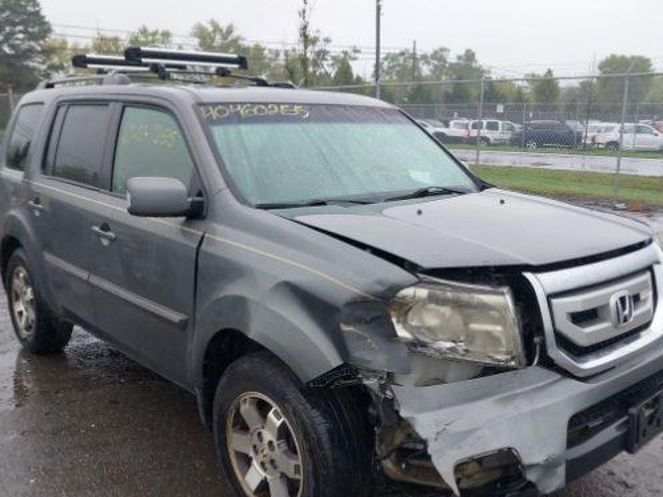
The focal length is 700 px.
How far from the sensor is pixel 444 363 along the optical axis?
2460 mm

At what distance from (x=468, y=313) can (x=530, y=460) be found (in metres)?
0.52

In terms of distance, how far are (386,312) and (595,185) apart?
46.9 ft

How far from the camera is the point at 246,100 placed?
370 cm

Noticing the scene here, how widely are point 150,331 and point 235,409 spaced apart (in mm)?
816

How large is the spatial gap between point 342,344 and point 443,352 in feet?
1.15

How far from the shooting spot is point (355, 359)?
2.39 metres

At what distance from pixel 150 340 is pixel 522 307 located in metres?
1.95

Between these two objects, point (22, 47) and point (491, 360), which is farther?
point (22, 47)

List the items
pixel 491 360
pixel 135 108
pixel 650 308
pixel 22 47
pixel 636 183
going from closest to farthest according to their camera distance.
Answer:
pixel 491 360
pixel 650 308
pixel 135 108
pixel 636 183
pixel 22 47

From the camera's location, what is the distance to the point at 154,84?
4061mm

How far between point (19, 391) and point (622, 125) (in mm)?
10402

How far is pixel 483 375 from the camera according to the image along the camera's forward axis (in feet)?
8.08

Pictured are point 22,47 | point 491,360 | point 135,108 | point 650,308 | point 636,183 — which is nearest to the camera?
point 491,360

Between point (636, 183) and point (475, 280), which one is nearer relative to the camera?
point (475, 280)

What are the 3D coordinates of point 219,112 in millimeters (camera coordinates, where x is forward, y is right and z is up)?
(3532, -562, 680)

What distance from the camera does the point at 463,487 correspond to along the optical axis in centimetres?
234

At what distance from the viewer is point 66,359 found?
5105 mm

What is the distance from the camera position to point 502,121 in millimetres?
16313

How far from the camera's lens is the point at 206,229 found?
3.14m

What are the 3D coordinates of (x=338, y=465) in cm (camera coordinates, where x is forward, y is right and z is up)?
(254, 2, -79)

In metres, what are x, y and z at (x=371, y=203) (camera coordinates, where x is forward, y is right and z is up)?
(3.39, 0.19, 0.22)

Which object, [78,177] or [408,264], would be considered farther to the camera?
[78,177]
